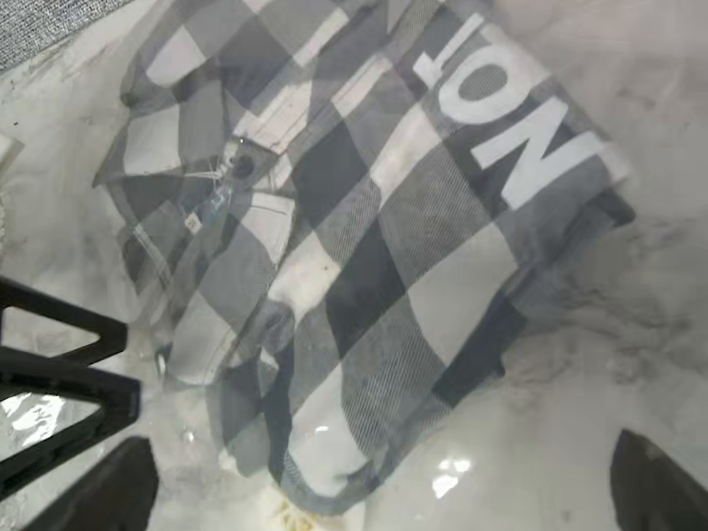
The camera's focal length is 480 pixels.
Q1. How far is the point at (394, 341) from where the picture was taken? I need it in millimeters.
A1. 176 mm

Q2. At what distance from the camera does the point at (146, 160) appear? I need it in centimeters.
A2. 29.0 cm

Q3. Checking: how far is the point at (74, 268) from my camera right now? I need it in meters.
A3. 0.418 m

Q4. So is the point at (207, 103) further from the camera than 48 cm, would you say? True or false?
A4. false

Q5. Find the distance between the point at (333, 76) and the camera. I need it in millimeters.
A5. 221 mm

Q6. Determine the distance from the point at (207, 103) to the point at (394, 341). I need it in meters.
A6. 0.175 m

